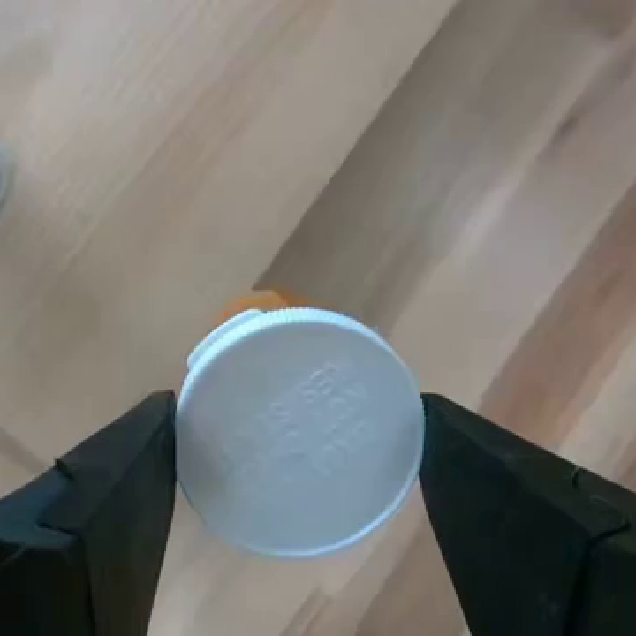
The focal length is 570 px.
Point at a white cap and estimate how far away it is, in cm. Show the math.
Pixel: (299, 408)
Edges: (300, 310), (300, 557)
Size in the image = 557 - 310 = 247 px
True size ≈ 4.4 cm
Distance = focal length · true size / size in the image = 570 · 4.4 / 247 = 10.2 cm
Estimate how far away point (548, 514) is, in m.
0.065
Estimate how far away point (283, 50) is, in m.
0.229
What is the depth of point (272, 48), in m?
0.229
